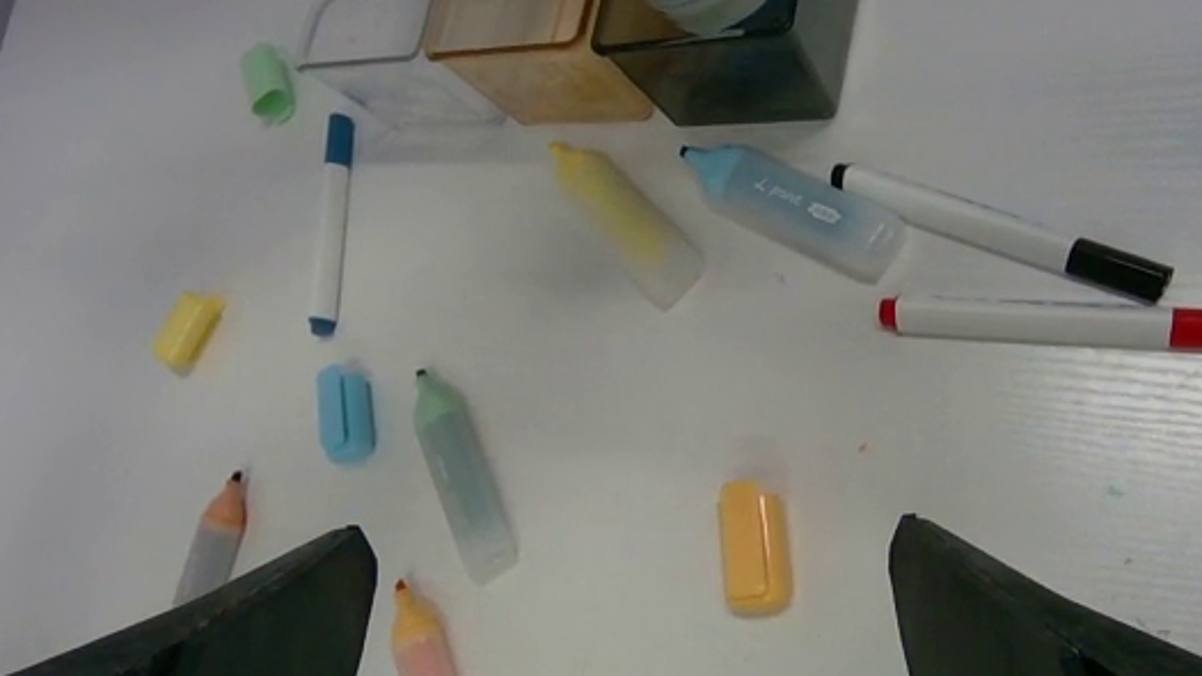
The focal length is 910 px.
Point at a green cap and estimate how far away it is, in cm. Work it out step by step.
Pixel: (262, 69)
Endpoints: (257, 44), (278, 122)
Span in the image = sqrt((278 - 257)**2 + (122 - 44)**2) = 81 px
Physical span ~ 4.6 cm
Depth = focal length * physical span / span in the image = 910 * 4.6 / 81 = 51.7 cm
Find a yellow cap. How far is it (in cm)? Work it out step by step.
Pixel: (752, 512)
Endpoints: (749, 479), (761, 614)
Span in the image = sqrt((761 - 749)**2 + (614 - 479)**2) = 136 px
Physical span ~ 4.7 cm
Depth = focal length * physical span / span in the image = 910 * 4.7 / 136 = 31.4 cm
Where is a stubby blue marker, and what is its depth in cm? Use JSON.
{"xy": [339, 127], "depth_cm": 47.7}
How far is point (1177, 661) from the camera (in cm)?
8.7
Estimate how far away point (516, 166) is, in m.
0.424
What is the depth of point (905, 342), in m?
0.324
